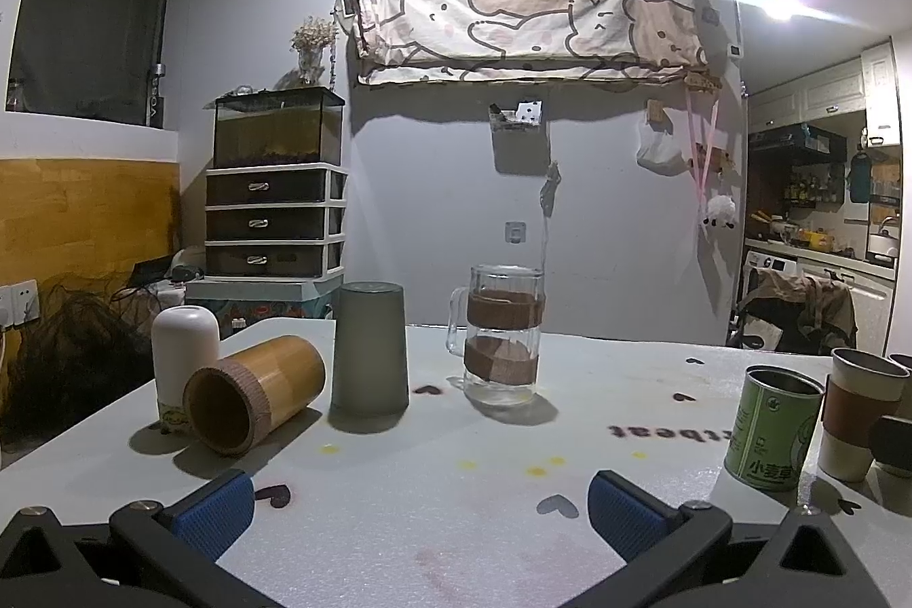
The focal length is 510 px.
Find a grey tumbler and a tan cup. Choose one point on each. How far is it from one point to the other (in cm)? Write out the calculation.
Grey tumbler: pixel (371, 328), depth ≈ 44.2 cm
Tan cup: pixel (254, 410), depth ≈ 34.2 cm
Offset in the image plane ≈ 9.7 cm
Depth offset = 44.2 - 34.2 = 10.0 cm
Distance = √(offset in the image plane² + depth offset²) = √(9.7² + 10.0²) = 13.9 cm
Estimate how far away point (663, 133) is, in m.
1.128
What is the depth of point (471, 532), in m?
0.290
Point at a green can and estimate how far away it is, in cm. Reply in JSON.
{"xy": [782, 401], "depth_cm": 30.0}
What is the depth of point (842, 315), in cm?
111.2
